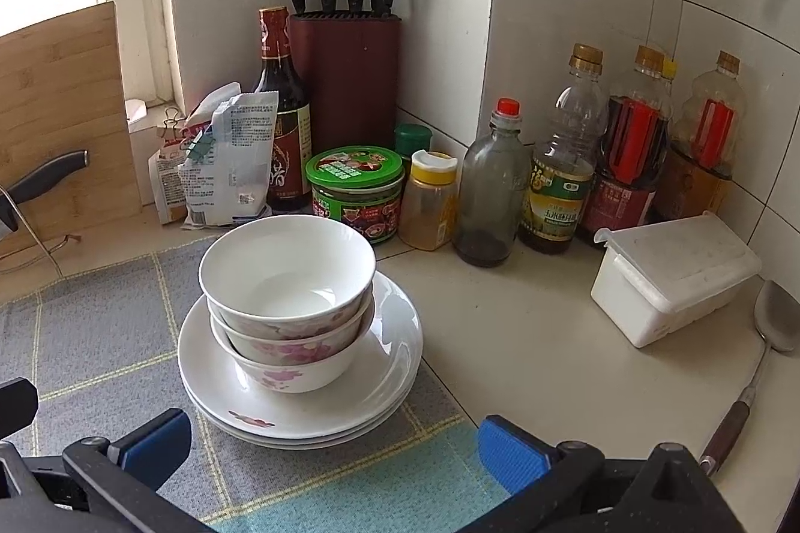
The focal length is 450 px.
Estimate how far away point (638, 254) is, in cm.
35.0
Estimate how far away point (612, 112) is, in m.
0.386
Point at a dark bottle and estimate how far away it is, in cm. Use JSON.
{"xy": [290, 192], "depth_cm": 51.8}
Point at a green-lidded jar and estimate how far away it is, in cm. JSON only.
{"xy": [356, 181], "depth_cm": 42.2}
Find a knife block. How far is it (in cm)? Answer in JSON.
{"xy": [343, 54], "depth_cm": 44.1}
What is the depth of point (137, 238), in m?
0.502
